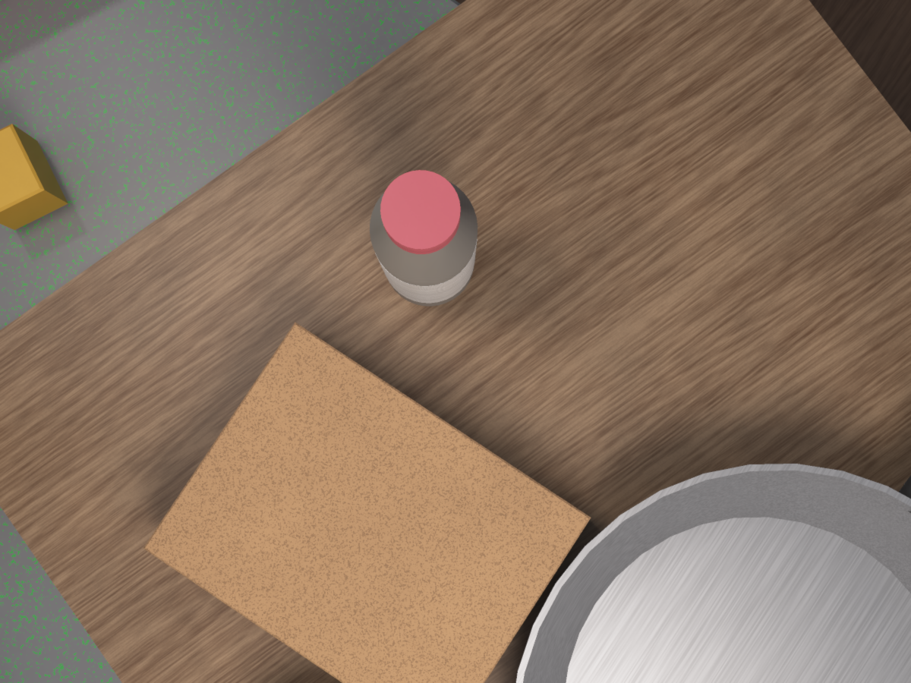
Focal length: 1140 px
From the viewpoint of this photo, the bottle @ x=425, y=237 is 42.7 centimeters away.
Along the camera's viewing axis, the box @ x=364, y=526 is 50.9 centimeters out.
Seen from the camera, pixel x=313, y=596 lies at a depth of 50.7 centimeters.
